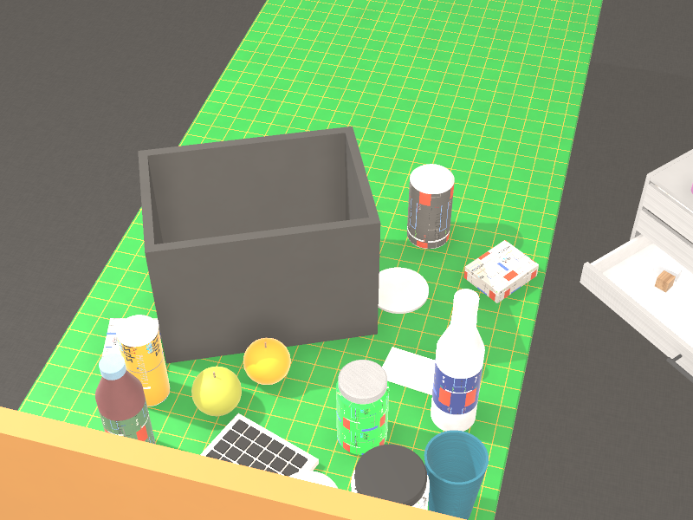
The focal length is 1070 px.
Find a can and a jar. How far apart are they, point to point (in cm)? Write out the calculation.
Can: pixel (430, 205), depth ≈ 158.1 cm
Jar: pixel (362, 406), depth ≈ 131.2 cm
Difference in the image plane ≈ 27.9 cm
Depth difference = 158.1 − 131.2 = 26.9 cm
Total distance = √(difference in the image plane² + depth difference²) = √(27.9² + 26.9²) = 38.8 cm
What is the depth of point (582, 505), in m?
2.35
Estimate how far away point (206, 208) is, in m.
1.56
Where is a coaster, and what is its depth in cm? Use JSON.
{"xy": [401, 290], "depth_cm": 158.5}
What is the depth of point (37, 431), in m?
0.74
